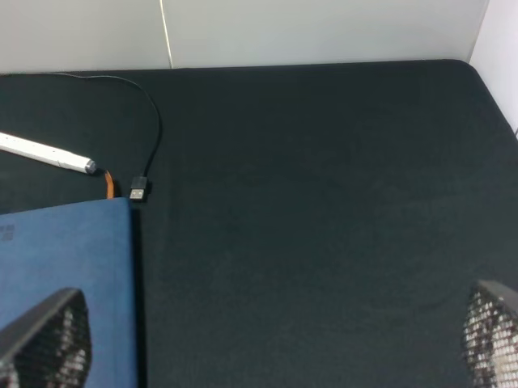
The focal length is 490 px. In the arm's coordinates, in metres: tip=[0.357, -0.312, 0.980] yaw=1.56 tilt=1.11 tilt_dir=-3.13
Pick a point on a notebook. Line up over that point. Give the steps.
Notebook: pixel (65, 251)
Spot straight below the gripper: below the picture
Offset right in the picture ≈ -0.170 m
Offset up in the picture ≈ 0.174 m
Picture right, in the arm's axes = (cos(yaw), sin(yaw)) = (cos(1.56), sin(1.56)) = (0.011, 1.000)
Picture up, in the arm's axes = (-sin(yaw), cos(yaw)) = (-1.000, 0.011)
Move = offset right · picture right + offset up · picture up = -0.170 · (0.011, 1.000) + 0.174 · (-1.000, 0.011) = (-0.176, -0.168) m
Goal = tip + move = (0.357, -0.312) + (-0.176, -0.168) = (0.181, -0.480) m
Distance to move = √((-0.176)² + (-0.168)²) = 0.243 m
Already lined up (within 0.02 m)? 0.243 ≥ 0.02, so no
